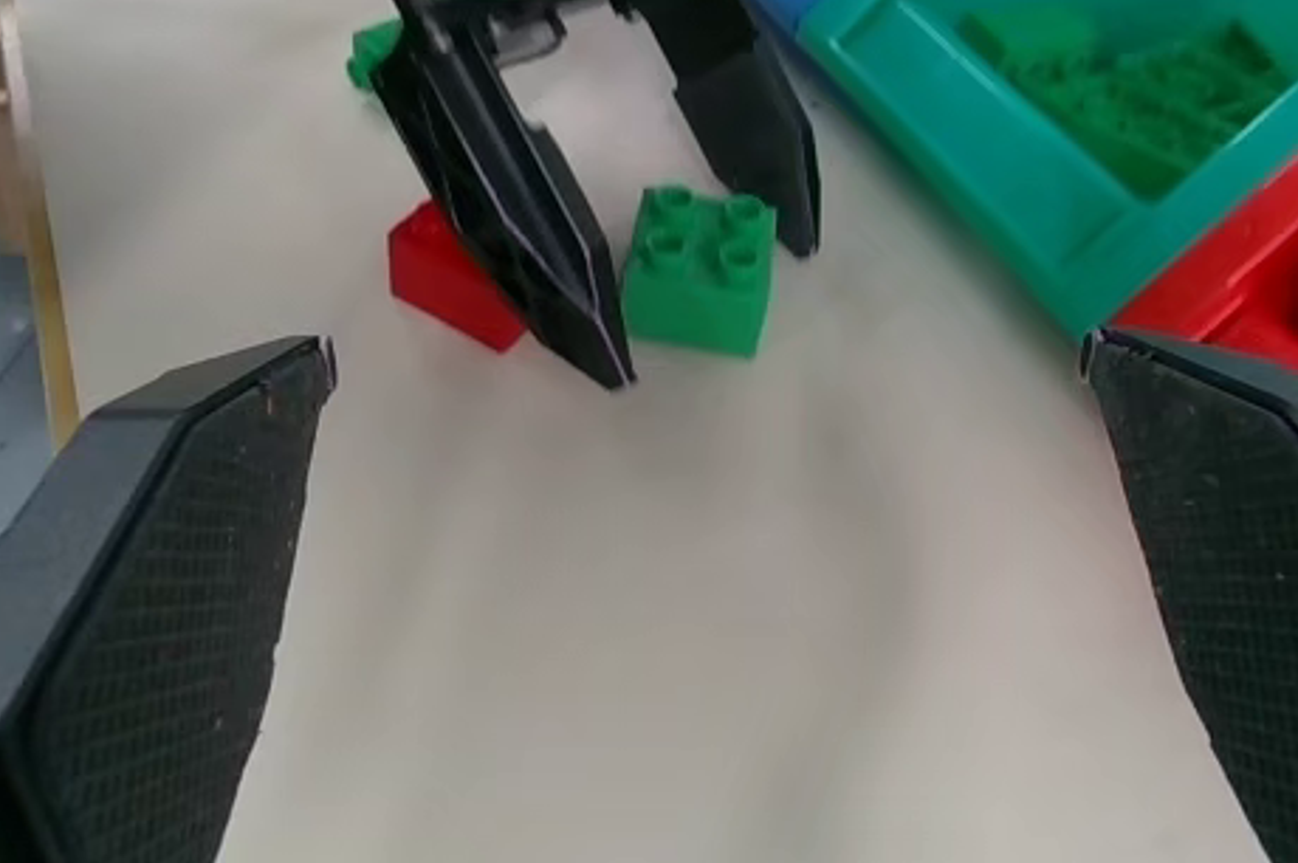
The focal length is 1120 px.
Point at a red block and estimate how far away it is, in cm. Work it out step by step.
Pixel: (452, 280)
Edge pixels: (396, 225), (486, 345)
Span in the image = √((486 − 396)² + (345 − 225)²) = 150 px
Physical span ≈ 3.1 cm
Distance = focal length × physical span / span in the image = 1120 × 3.1 / 150 = 23.1 cm
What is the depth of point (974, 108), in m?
0.251
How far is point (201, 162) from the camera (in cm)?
27.9
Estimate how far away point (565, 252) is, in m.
0.212
